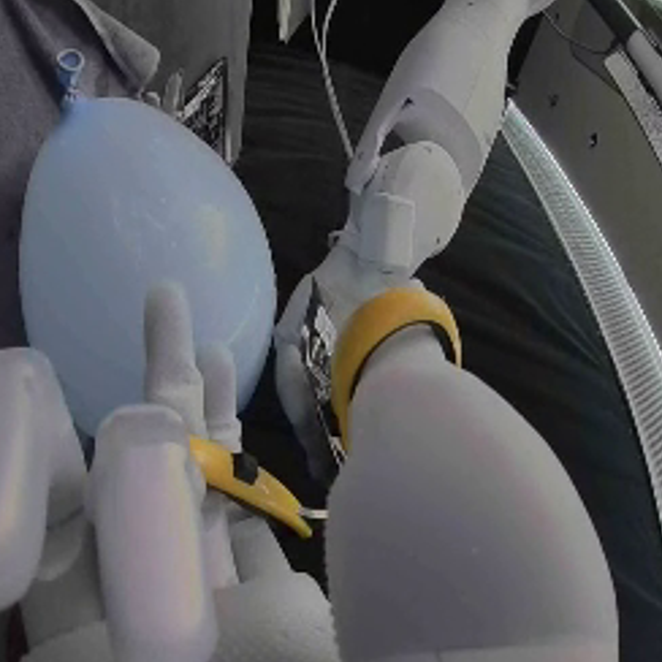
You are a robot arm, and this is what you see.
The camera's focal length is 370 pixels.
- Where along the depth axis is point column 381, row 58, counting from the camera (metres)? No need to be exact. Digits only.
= 2.42
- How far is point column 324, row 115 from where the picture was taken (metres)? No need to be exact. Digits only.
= 1.80
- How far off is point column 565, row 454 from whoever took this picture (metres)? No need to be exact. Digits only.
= 1.02
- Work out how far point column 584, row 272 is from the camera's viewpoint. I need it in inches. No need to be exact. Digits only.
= 63
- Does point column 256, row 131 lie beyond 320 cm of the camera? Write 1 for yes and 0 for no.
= 0
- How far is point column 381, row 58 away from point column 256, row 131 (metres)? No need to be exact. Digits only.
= 1.41
